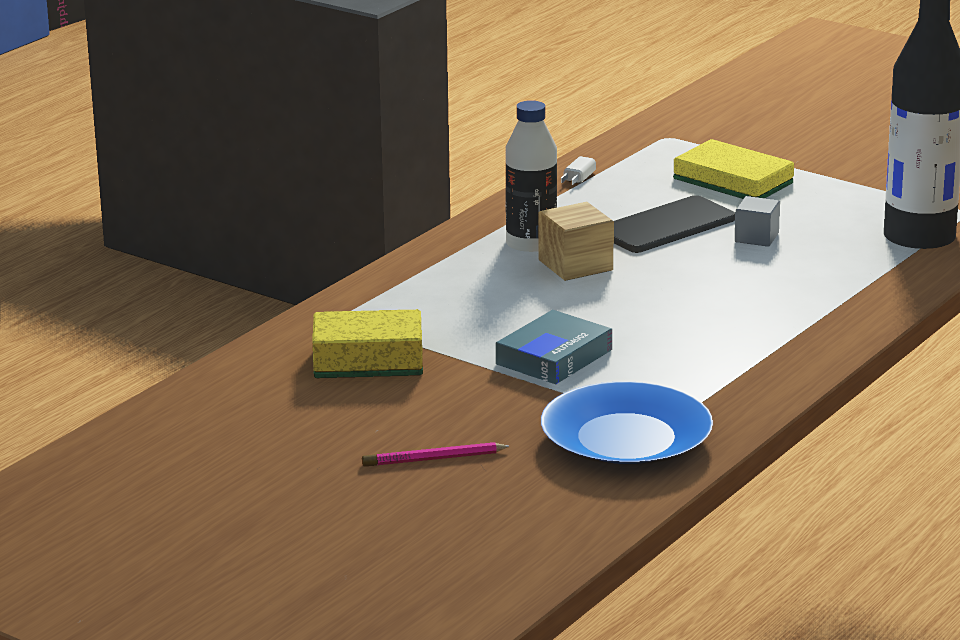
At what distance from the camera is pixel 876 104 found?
309.3cm

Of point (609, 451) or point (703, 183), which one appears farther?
point (703, 183)

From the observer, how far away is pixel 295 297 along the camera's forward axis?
410.5cm

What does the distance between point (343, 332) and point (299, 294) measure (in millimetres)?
1649

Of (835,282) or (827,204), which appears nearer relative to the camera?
(835,282)

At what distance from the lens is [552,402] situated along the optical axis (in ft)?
7.756

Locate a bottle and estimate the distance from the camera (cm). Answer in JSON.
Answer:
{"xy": [529, 176], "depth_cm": 267.9}

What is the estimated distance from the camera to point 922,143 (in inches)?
104.76

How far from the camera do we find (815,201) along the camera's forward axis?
9.279 ft

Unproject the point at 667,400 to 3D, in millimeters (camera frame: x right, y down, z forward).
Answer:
(172, 74, 2377)

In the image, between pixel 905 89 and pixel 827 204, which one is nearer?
pixel 905 89

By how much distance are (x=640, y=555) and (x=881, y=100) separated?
1.088 m

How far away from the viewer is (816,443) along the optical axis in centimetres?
368.0

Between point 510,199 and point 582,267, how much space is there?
115 millimetres

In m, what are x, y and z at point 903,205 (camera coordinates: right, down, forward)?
(0.442, -0.119, 2.699)

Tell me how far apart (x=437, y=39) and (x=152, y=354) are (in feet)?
2.130

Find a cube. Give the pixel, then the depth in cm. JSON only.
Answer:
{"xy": [757, 221], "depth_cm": 271.2}

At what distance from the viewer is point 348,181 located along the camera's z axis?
3.946 m

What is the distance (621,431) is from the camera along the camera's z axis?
234.5 centimetres
